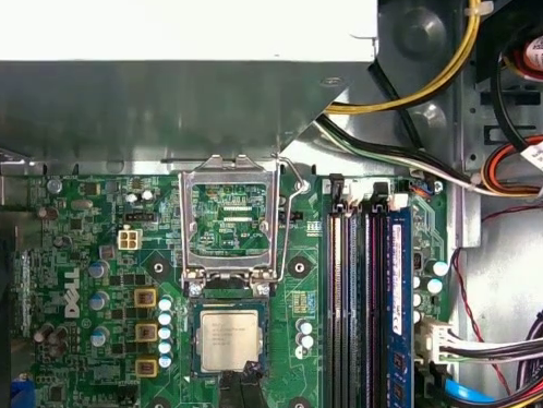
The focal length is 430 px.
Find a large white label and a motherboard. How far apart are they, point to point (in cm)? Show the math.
Large white label: pixel (397, 323), depth ≈ 21.0 cm
Motherboard: pixel (163, 280), depth ≈ 23.1 cm
Offset in the image plane ≈ 11.8 cm
Depth offset = 23.1 − 21.0 = 2.1 cm
Total distance = √(offset in the image plane² + depth offset²) = √(11.8² + 2.1²) = 12.0 cm
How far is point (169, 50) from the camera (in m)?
0.090
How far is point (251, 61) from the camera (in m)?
0.091
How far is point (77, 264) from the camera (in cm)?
23.1
